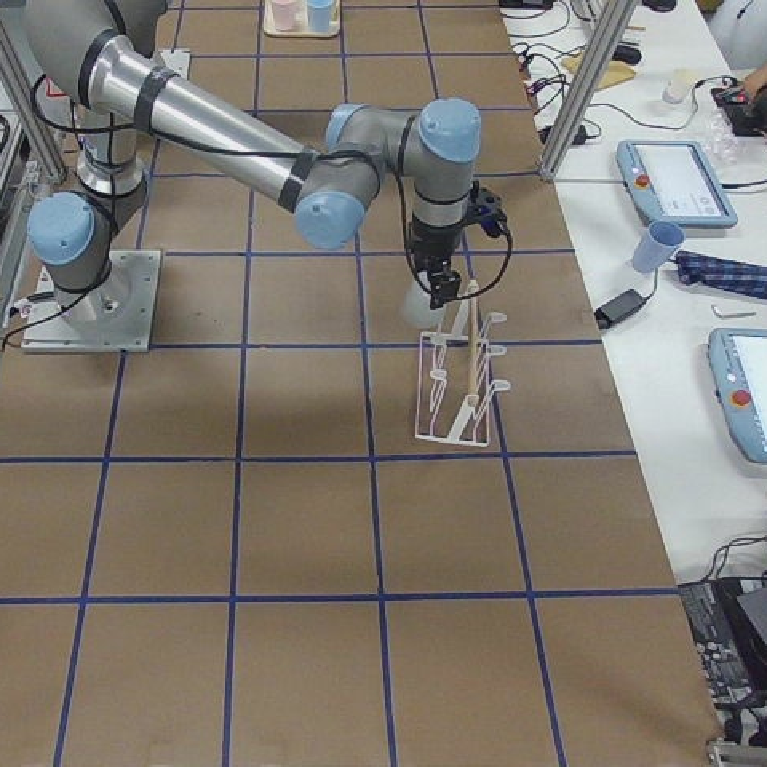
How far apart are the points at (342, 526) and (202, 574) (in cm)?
24.6
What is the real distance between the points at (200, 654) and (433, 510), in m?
0.443
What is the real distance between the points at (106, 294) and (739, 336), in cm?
130.0
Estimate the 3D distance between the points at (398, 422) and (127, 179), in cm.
66.3
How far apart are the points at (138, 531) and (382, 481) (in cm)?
43.0
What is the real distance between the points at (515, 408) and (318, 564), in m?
0.471
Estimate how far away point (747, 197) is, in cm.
148.3
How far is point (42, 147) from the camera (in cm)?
130.1
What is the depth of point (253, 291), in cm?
125.2
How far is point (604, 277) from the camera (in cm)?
135.9
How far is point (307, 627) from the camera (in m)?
0.927
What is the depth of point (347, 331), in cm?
119.9
